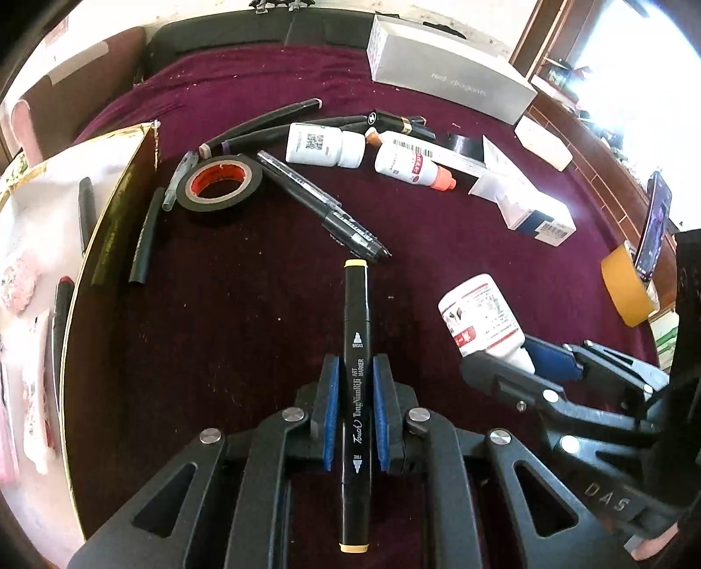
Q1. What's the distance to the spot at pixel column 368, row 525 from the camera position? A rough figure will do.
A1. 3 inches

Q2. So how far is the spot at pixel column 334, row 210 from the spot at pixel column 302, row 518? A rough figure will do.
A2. 7 inches

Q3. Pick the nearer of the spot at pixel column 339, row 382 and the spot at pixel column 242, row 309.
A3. the spot at pixel column 339, row 382

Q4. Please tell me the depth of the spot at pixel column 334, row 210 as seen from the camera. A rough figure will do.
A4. 6 inches

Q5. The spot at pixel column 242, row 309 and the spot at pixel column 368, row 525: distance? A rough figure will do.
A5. 5 inches

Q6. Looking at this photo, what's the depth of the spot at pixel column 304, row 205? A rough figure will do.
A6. 7 inches

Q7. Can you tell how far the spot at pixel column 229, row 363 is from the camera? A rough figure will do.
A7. 5 inches

